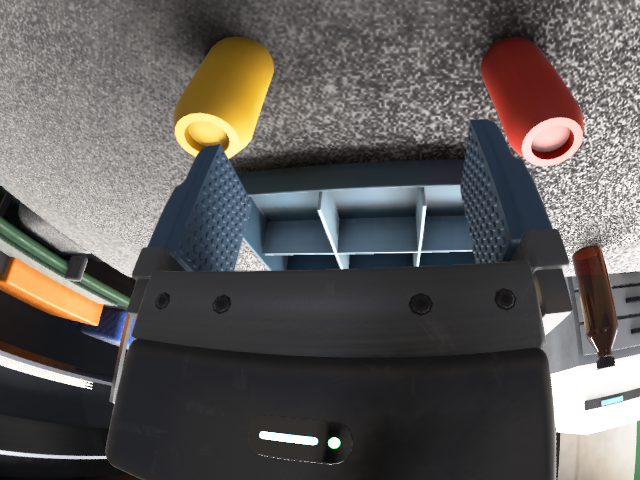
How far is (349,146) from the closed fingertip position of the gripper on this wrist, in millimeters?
188

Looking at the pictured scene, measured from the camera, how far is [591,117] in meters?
0.216

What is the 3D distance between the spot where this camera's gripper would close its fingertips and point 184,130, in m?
0.117

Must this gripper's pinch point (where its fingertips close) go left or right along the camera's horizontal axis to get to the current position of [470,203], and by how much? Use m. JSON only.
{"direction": "right", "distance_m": 0.046}

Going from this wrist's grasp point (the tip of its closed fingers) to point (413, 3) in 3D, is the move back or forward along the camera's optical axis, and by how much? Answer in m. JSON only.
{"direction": "forward", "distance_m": 0.044}

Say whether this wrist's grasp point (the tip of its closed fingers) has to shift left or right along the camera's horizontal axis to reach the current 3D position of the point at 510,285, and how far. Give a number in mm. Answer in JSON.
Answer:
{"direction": "right", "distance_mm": 29}

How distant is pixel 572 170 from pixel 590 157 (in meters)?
0.028

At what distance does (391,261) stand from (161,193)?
34.1 cm

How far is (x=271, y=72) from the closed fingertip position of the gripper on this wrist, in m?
0.147

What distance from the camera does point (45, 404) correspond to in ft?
6.196

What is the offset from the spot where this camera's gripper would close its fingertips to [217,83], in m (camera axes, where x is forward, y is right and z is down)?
(0.050, -0.073, -0.065)

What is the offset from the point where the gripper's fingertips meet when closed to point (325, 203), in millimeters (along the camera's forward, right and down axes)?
(206, -5, -7)

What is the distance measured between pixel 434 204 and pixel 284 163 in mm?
178

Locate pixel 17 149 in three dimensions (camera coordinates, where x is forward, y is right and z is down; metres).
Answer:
(0.316, -0.438, -0.131)

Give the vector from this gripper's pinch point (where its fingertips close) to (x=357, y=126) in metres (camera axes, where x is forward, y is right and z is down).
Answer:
(0.153, 0.023, -0.072)

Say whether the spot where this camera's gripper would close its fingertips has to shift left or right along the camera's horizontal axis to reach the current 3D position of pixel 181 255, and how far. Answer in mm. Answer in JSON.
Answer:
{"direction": "left", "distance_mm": 54}

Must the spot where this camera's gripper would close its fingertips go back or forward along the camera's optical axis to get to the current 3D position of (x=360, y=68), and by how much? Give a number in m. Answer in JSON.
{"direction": "forward", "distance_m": 0.098}

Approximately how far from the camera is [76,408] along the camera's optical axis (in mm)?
2220

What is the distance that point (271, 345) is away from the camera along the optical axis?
0.207ft

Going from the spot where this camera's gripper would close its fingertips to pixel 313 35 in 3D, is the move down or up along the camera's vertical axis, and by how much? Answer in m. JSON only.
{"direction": "up", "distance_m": 0.117}
